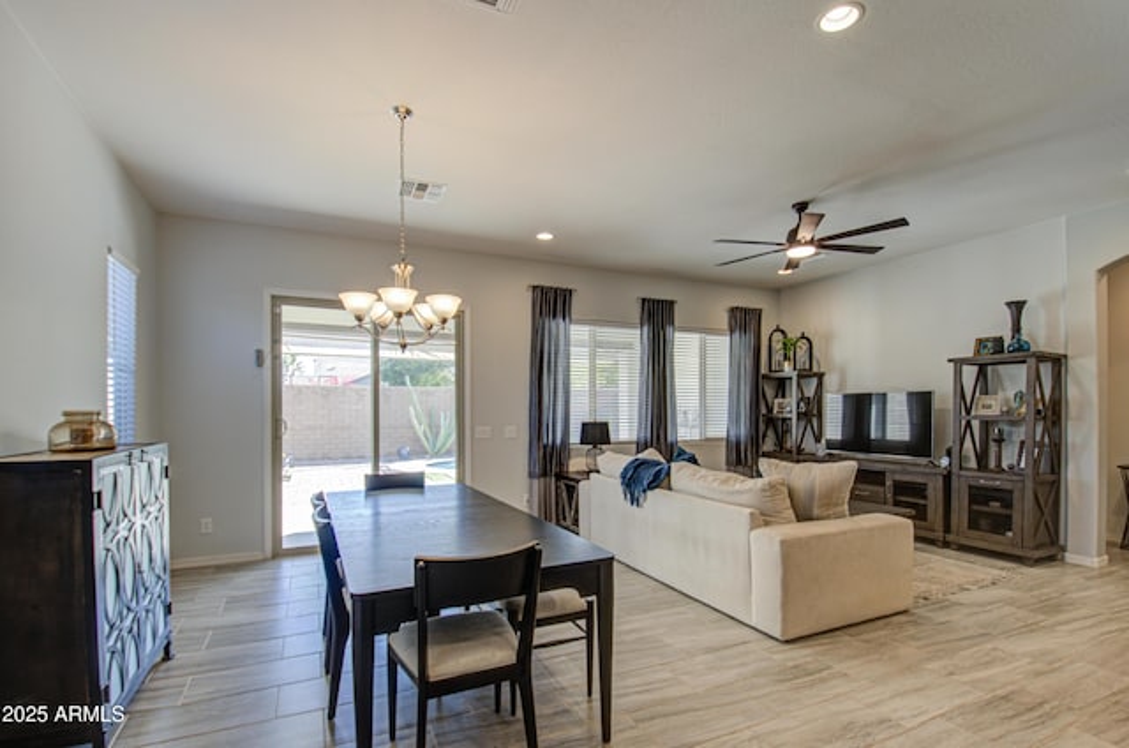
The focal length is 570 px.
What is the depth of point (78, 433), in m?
2.494
